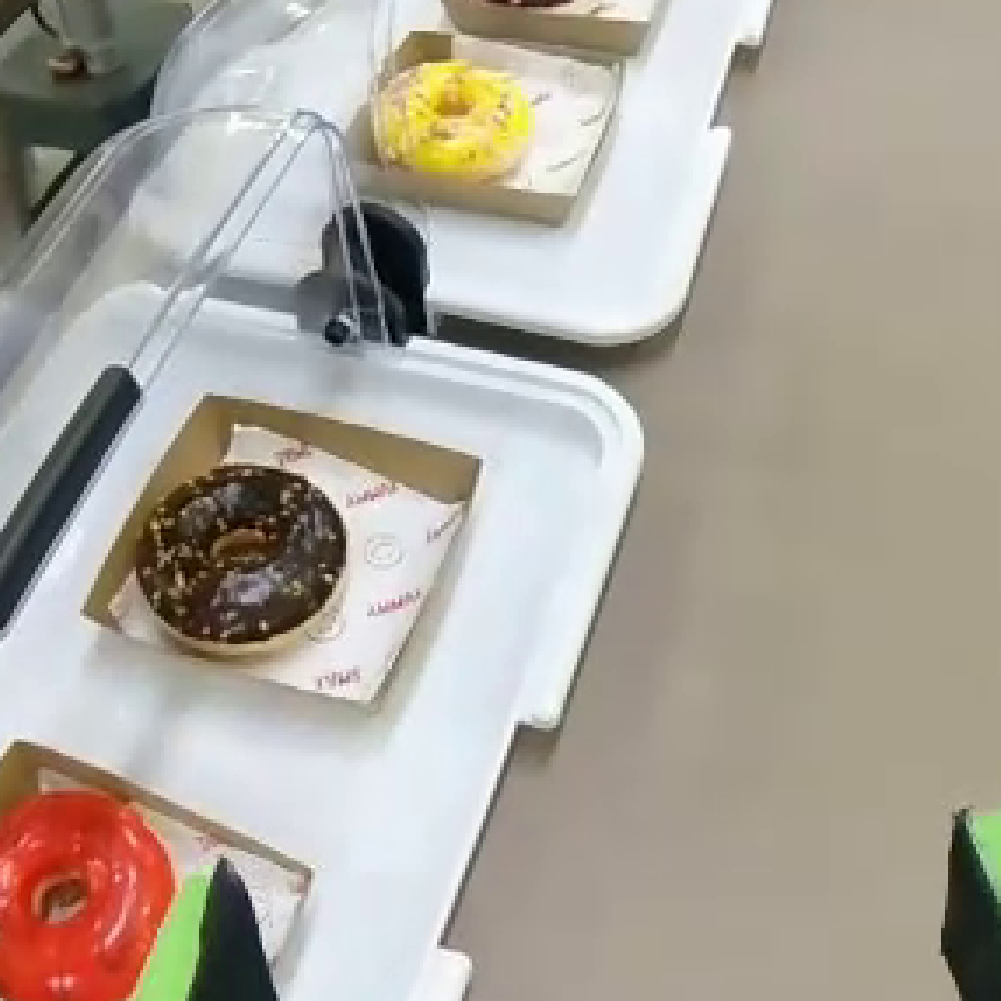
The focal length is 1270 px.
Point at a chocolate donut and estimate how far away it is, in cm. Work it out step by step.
Pixel: (239, 551)
Edge pixels: (138, 558), (344, 558)
Span in the image = 344 - 138 = 206 px
True span ~ 9.0 cm
Depth = focal length * true span / span in the image = 1270 * 9.0 / 206 = 55.5 cm
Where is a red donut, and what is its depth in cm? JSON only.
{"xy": [61, 897], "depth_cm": 45.2}
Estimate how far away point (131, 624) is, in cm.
53.8
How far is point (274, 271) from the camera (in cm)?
65.2
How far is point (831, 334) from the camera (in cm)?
64.6
